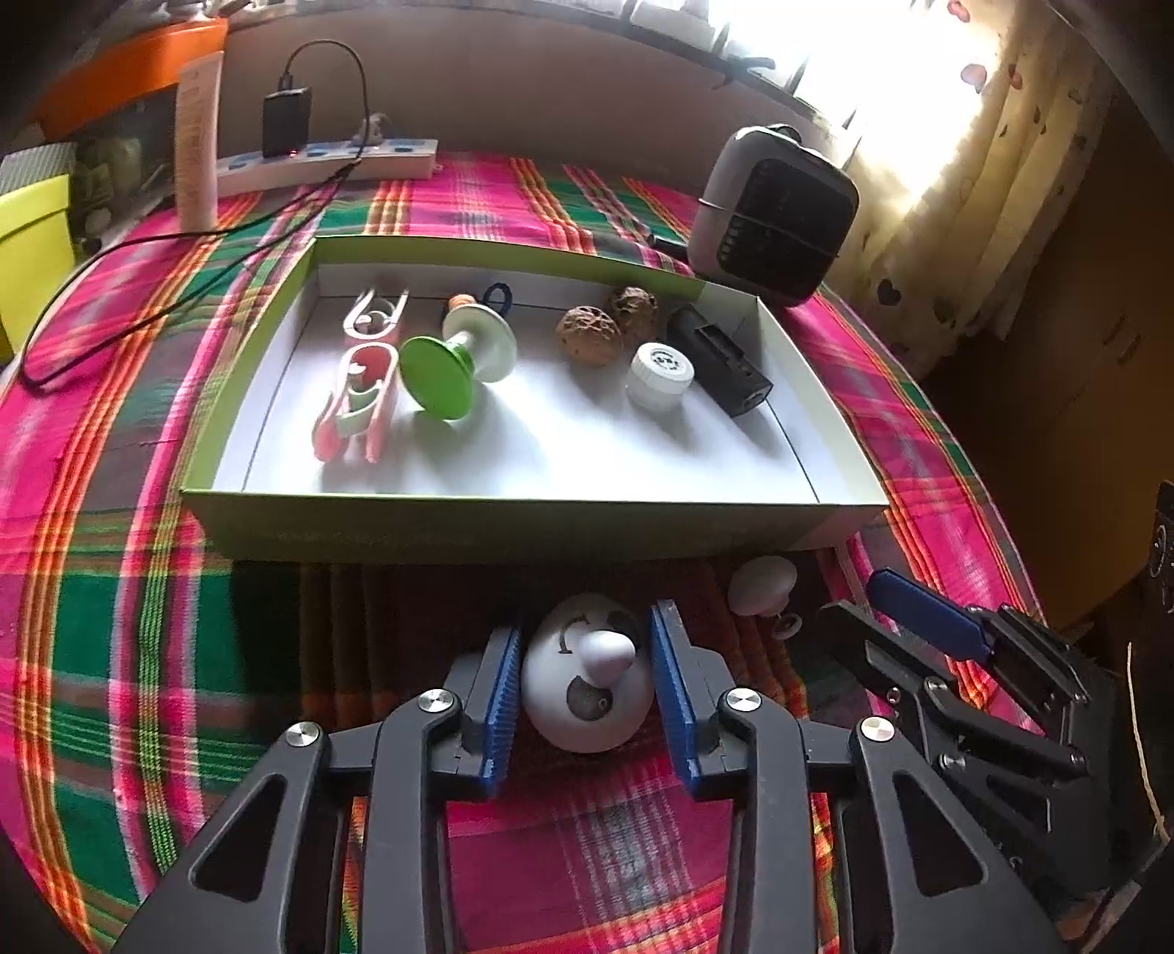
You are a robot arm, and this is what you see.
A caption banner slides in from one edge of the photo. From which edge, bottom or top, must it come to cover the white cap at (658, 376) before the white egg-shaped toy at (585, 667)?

top

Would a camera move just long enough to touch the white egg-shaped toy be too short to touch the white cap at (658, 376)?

yes

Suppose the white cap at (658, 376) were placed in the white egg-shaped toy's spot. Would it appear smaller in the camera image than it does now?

no

